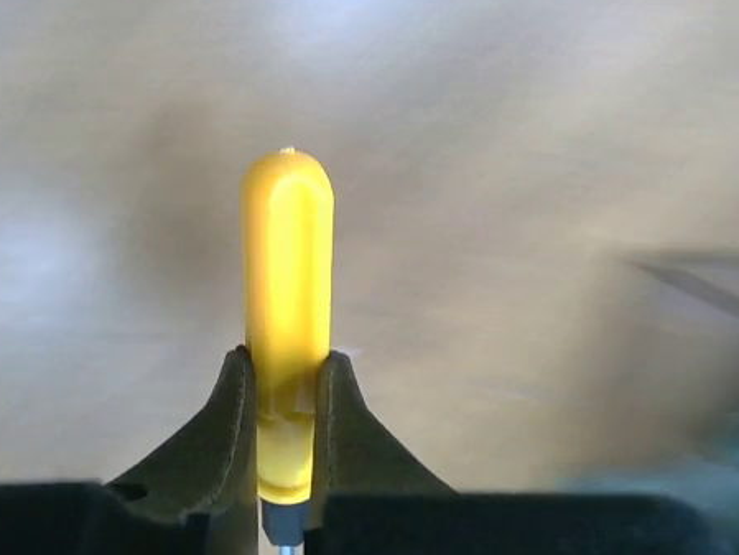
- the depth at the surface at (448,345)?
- 22.9 centimeters
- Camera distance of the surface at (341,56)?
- 17.7 centimeters
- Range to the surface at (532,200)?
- 21.7 centimeters
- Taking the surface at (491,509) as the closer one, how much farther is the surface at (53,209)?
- 13.2 centimeters
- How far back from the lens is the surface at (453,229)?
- 21.1 centimeters
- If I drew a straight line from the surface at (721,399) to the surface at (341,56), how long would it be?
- 22.8 centimeters
